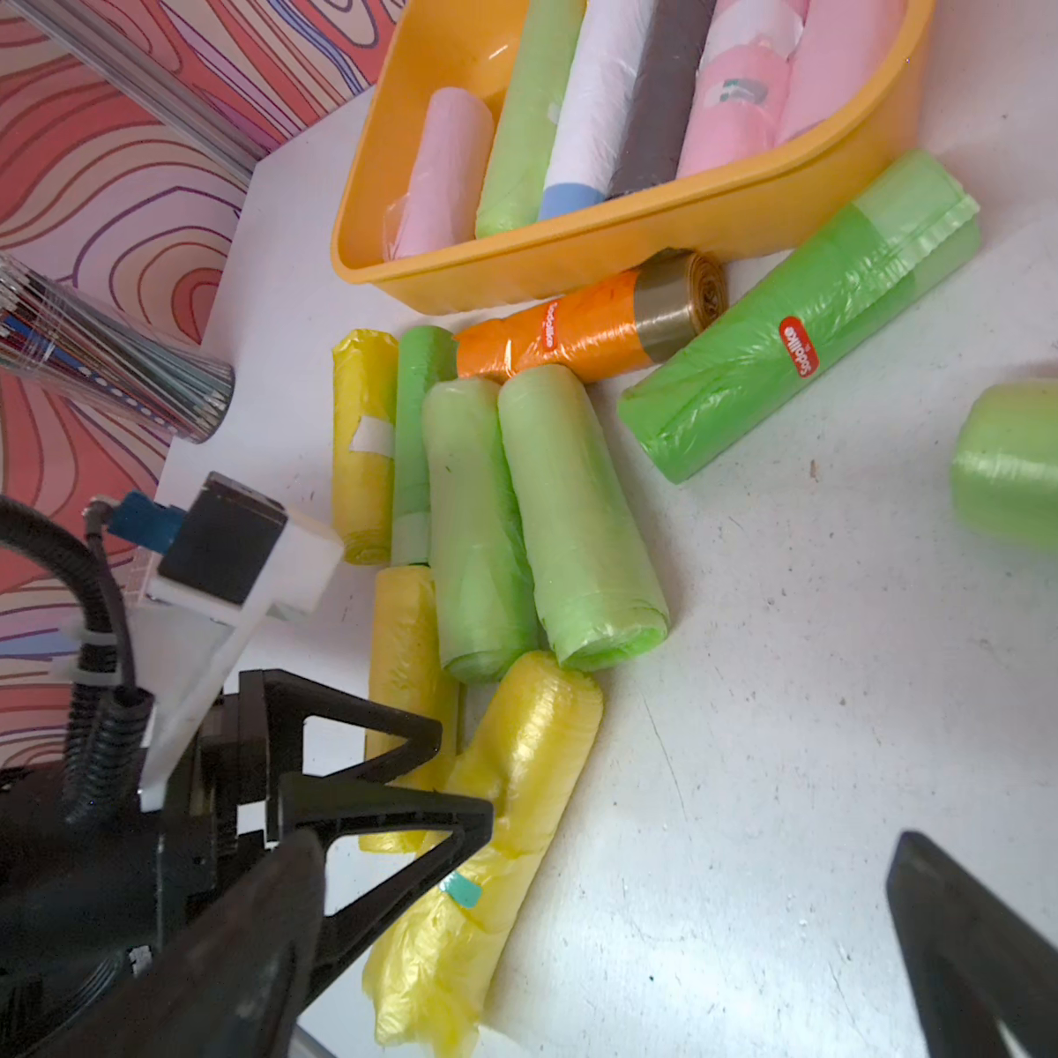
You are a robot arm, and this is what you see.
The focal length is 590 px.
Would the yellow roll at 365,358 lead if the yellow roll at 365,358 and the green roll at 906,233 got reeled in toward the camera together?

No.

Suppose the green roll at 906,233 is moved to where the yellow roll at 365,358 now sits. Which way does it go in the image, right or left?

Left.

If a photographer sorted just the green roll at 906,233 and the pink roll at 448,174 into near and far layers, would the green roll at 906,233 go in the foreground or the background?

The foreground.

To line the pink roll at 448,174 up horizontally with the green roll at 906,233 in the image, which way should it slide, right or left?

Right.

